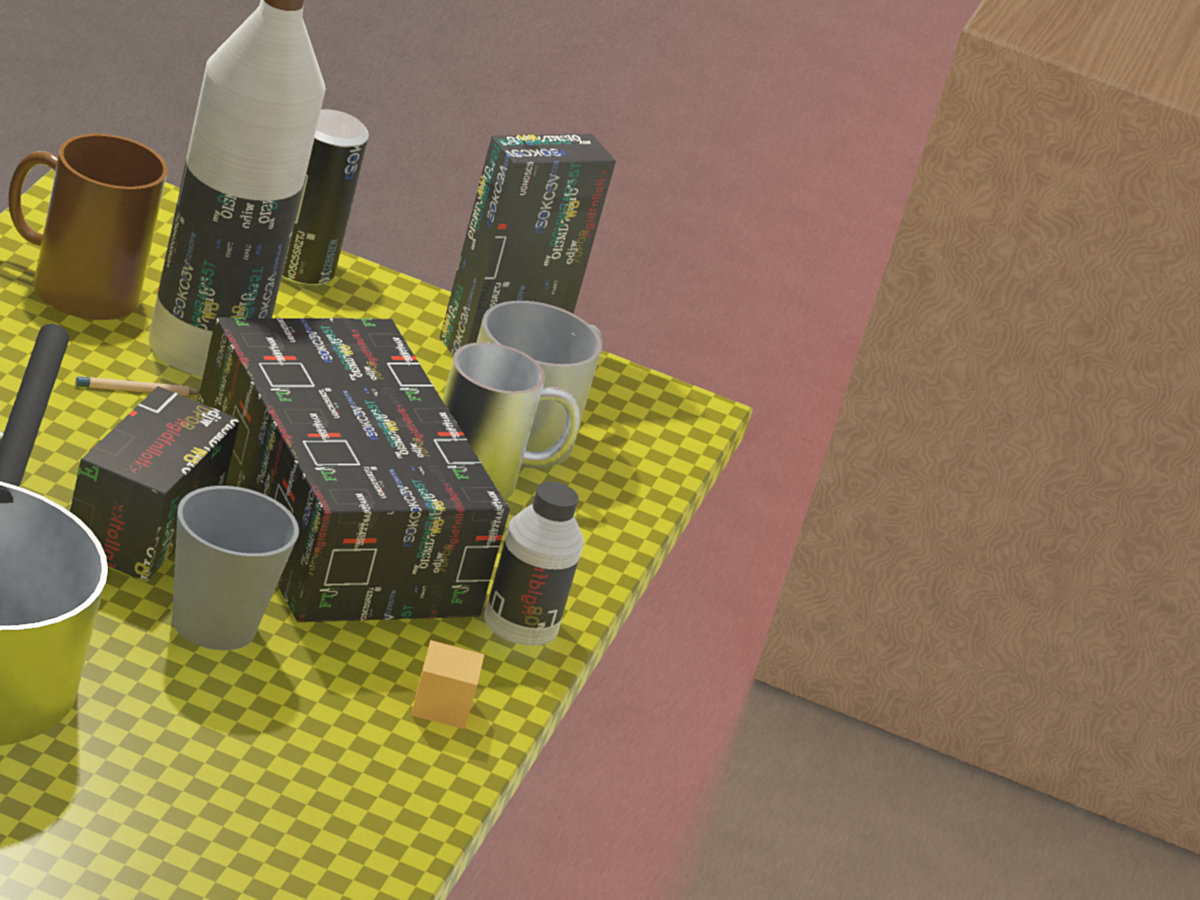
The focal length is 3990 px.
farther object (the spot at (177, 878) | the pen near (132, 385)): pen near (132, 385)
the box near (356, 467) depth from viewpoint (metres): 2.74
distance the pen near (132, 385) to the bottle near (536, 568) (metres): 0.37
the spot at (878, 473) z distance from camera (metres): 4.08
the spot at (1082, 135) camera range (metres): 3.84
